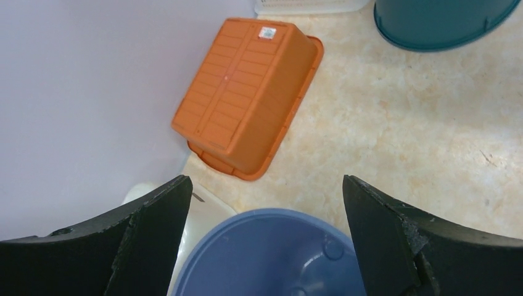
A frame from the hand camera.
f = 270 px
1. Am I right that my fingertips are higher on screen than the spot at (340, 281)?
Yes.
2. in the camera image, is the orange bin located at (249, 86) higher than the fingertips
Yes.
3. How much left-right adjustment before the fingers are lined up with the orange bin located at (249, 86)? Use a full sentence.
With respect to the gripper tips, the lateral displacement of the orange bin located at (249, 86) is 3.5 cm left.
